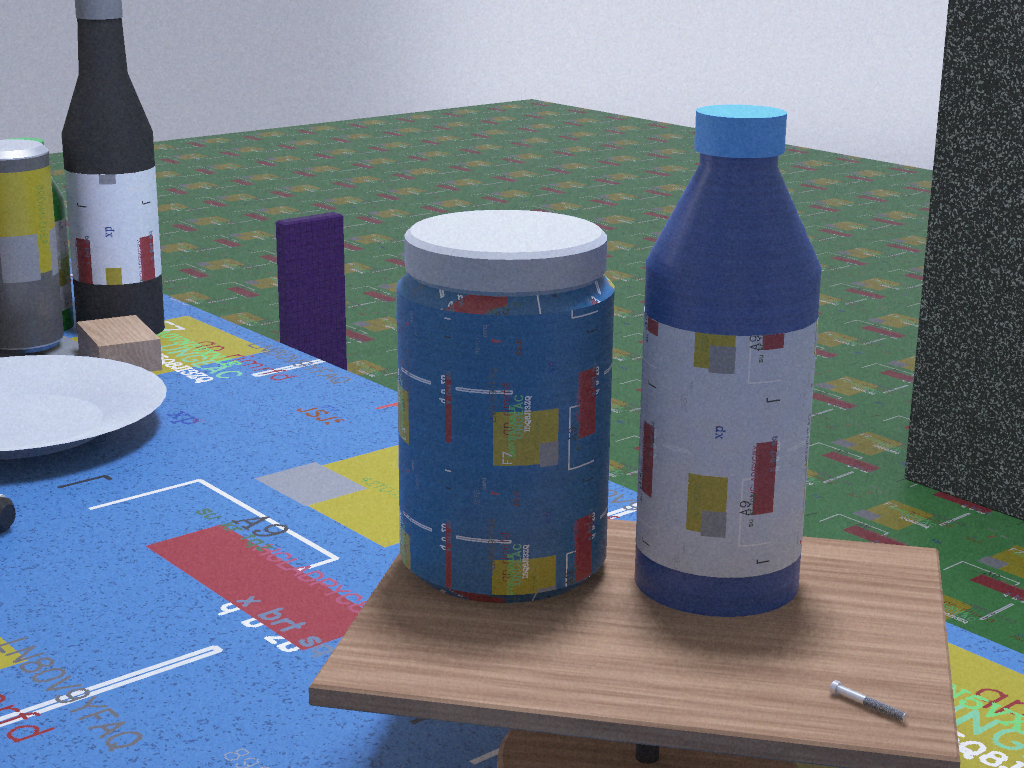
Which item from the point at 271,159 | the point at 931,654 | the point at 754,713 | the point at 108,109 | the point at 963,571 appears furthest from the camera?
the point at 271,159

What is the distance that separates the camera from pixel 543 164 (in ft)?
18.679

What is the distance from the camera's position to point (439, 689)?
1.662 ft

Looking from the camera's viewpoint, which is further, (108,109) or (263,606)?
(108,109)

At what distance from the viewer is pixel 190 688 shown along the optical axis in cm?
64.1

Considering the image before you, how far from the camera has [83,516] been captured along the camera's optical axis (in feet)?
2.644

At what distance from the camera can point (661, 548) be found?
560 millimetres

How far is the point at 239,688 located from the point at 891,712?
0.893 feet

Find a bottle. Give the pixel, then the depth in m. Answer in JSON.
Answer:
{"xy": [727, 379], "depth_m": 0.530}

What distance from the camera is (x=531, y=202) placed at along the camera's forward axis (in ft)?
16.624

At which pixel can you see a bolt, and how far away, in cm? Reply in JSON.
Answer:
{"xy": [866, 701], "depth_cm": 49.6}

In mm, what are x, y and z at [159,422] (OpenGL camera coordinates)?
(-207, -23, -940)

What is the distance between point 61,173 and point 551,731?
5254mm

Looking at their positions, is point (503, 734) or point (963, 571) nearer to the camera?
point (503, 734)

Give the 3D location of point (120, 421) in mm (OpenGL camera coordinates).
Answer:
(-218, -21, -892)

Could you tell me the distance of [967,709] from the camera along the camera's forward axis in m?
0.631

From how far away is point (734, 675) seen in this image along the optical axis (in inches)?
20.36

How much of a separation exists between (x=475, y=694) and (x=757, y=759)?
13.1 cm

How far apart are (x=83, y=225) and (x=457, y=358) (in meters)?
0.608
